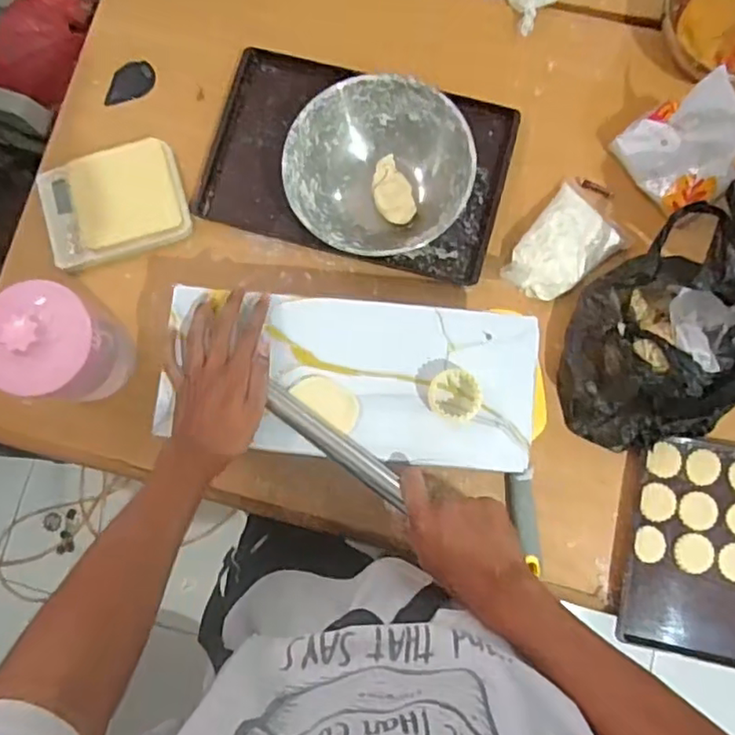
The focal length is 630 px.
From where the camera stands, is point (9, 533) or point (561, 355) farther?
point (9, 533)

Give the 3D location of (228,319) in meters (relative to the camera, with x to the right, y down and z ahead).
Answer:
(-0.138, -0.048, 0.626)

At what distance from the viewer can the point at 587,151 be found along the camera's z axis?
803 mm

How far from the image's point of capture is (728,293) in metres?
0.680

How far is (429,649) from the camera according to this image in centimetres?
43.6

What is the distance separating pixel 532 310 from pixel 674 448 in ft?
0.765

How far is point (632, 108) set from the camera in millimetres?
792

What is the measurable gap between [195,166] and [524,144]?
17.17 inches

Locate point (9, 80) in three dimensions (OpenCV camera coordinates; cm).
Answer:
(-80.8, -64.8, 141.5)

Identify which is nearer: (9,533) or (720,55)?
(720,55)

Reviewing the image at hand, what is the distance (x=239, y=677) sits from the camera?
1.282 feet

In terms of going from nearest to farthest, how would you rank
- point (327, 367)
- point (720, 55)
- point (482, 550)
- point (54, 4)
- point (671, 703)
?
point (671, 703), point (482, 550), point (327, 367), point (720, 55), point (54, 4)

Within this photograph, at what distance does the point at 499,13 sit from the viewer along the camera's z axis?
81.7cm

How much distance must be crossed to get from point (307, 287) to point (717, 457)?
1.738 feet

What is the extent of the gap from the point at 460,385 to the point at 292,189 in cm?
31.1

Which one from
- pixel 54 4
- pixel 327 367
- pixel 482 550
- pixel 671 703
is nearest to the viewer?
pixel 671 703

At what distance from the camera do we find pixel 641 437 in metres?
0.716

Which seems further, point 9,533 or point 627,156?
point 9,533

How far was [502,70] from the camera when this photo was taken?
825 millimetres

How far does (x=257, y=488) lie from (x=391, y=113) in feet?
1.597

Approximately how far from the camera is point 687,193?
29.05 inches

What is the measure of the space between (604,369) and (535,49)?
43.5 cm

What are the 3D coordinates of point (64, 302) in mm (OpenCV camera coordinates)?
(-309, -66, 640)
